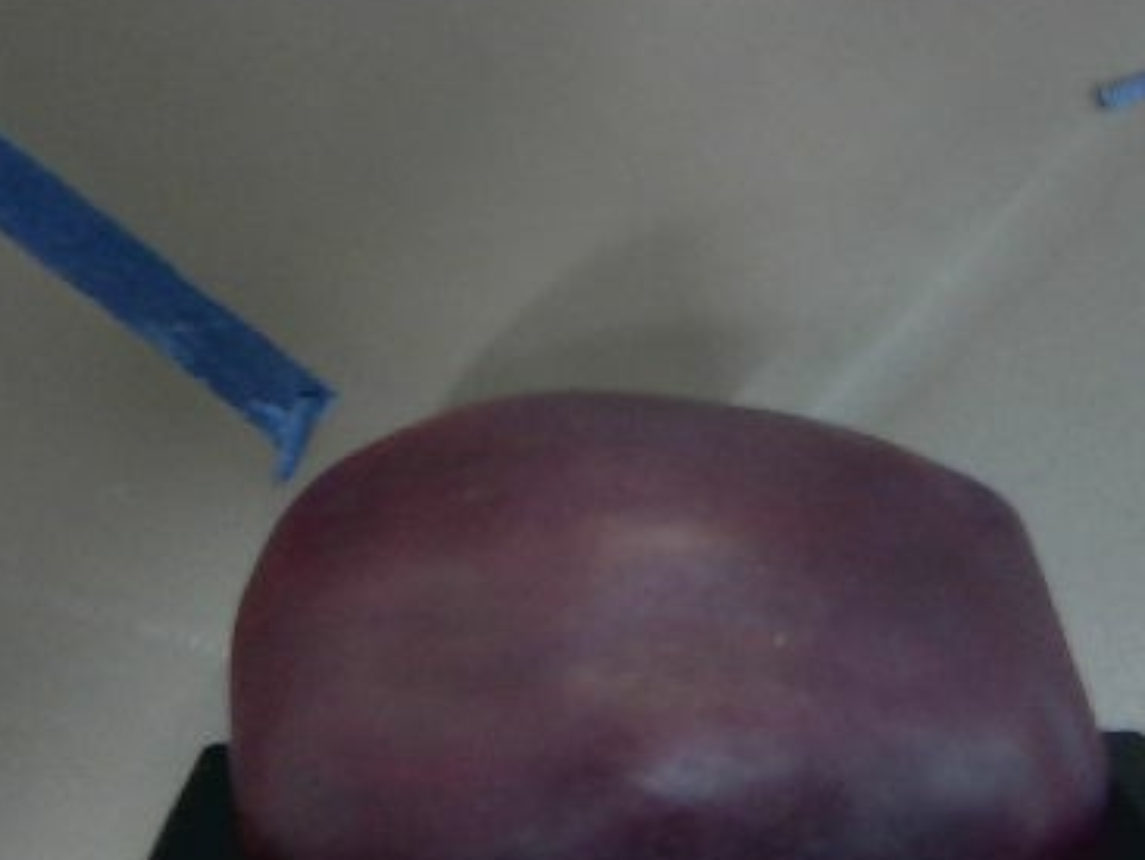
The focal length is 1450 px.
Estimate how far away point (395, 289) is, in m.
0.188
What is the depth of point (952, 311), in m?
0.197
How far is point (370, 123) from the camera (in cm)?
18.3
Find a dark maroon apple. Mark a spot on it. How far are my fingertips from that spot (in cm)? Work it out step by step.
Where the fingertips would meet: at (665, 781), depth ≈ 16.0 cm
Dark maroon apple: at (646, 702), depth ≈ 13.2 cm
Ahead = object depth - fingertip depth = 13.2 - 16.0 = -2.8 cm
Right of the fingertips ≈ -0.4 cm
Down from the fingertips ≈ -1.8 cm
Straight-line distance = sqrt(ahead^2 + right^2 + down^2) = sqrt((-2.8)^2 + (-0.4)^2 + (-1.8)^2) = 3.4 cm
